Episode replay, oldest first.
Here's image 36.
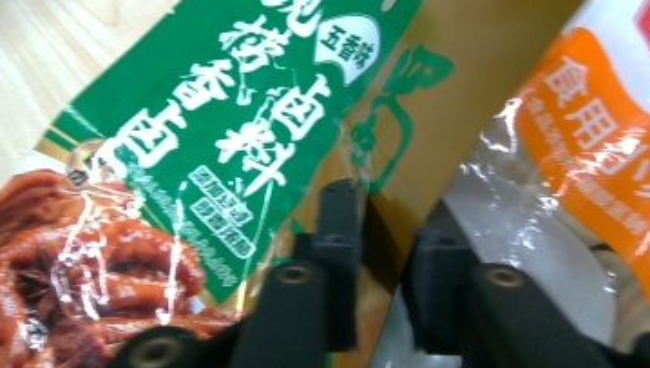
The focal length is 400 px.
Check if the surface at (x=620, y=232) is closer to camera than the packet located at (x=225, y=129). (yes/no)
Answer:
Yes
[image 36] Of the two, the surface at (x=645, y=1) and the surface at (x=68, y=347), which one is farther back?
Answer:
surface at (x=68, y=347)
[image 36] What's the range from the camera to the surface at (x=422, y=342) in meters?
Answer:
0.075
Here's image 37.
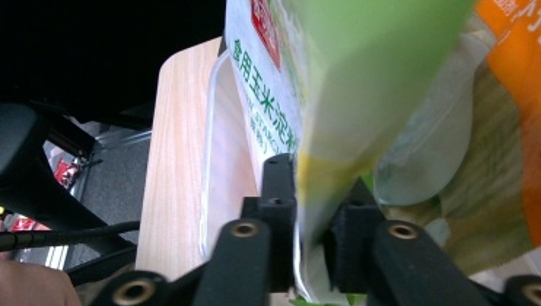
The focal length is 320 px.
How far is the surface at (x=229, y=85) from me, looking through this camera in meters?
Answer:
0.178
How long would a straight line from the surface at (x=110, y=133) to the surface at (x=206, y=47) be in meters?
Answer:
1.136
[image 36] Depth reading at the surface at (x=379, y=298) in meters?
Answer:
0.089
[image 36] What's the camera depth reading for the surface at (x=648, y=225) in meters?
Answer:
0.102
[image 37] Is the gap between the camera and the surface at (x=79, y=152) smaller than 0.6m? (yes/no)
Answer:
No
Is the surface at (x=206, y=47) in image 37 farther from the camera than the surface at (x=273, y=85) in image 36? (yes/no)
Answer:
Yes
